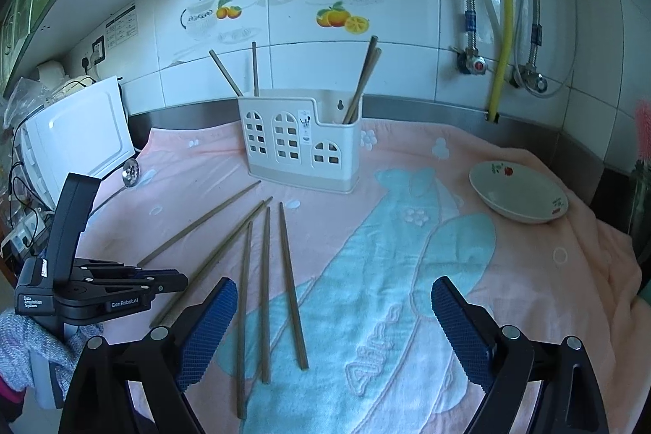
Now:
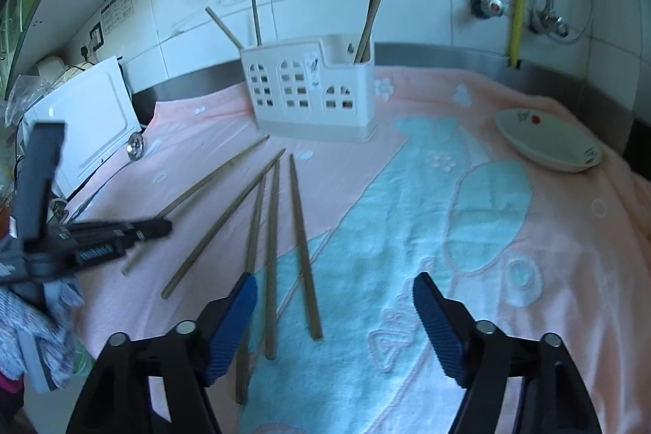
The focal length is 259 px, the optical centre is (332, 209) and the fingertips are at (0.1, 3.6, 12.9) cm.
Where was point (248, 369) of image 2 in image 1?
[246, 391]
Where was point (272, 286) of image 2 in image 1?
[265, 324]
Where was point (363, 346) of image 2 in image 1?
[341, 375]
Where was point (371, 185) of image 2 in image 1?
[351, 238]
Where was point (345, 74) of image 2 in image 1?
[334, 132]
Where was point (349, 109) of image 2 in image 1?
[335, 164]
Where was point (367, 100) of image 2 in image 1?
[352, 156]
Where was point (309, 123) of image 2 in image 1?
[297, 173]
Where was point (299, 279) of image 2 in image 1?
[288, 319]
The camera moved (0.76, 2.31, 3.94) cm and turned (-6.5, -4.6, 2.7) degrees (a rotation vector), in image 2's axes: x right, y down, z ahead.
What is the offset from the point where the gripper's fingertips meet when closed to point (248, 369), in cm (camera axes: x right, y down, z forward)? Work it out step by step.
In image 1: (246, 391)
Lens distortion: too large to triangulate
Depth: about 13.8 cm
Right of the camera: about -5.4 cm
Down from the camera: about 10.4 cm
Offset = (right, down, depth) - fingertips = (-5.4, 10.4, 13.8) - (0.1, 3.6, 12.9) = (-5.5, 6.8, 0.9) cm
Between the fingers? no
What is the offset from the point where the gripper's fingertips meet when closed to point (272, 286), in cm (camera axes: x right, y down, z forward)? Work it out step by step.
In image 1: (265, 324)
Lens distortion: too large to triangulate
Depth: about 18.5 cm
Right of the camera: about -4.5 cm
Down from the camera: about 5.8 cm
Offset = (right, down, depth) - fingertips = (-4.5, 5.8, 18.5) - (0.1, 3.6, 12.9) = (-4.6, 2.2, 5.6) cm
Between the fingers? no
